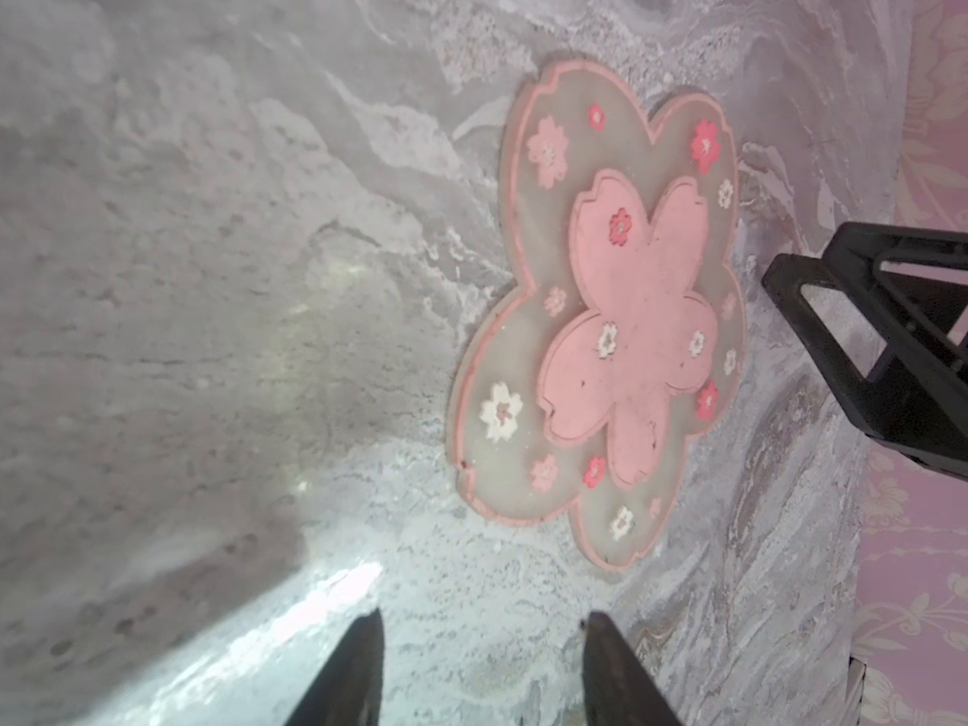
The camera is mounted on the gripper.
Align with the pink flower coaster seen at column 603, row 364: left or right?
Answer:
Right.
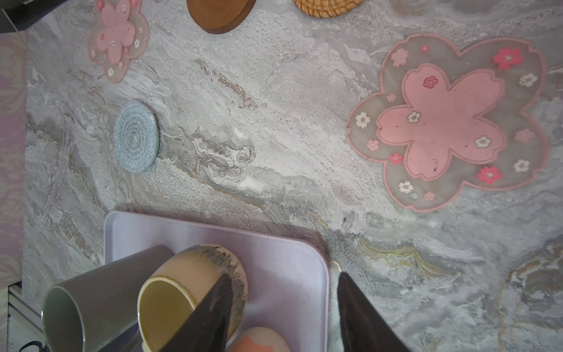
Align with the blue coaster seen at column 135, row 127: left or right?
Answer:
Left.
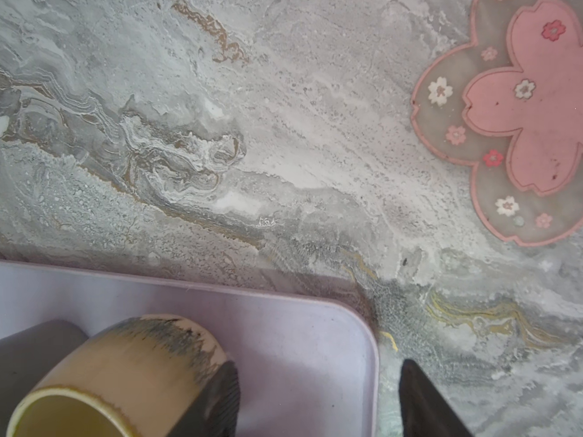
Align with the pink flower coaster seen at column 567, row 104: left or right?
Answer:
Right.
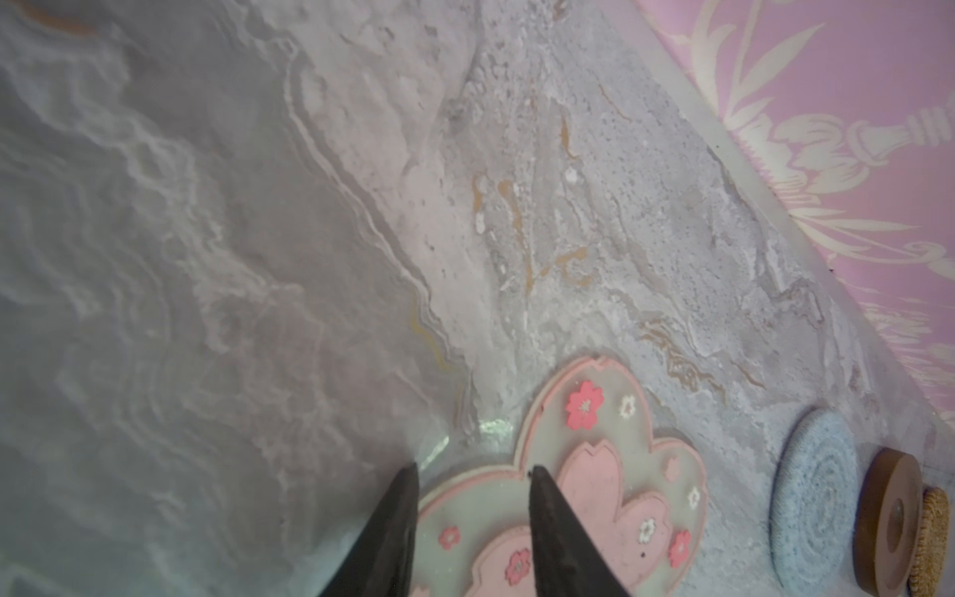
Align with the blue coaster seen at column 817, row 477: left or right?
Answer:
Right.
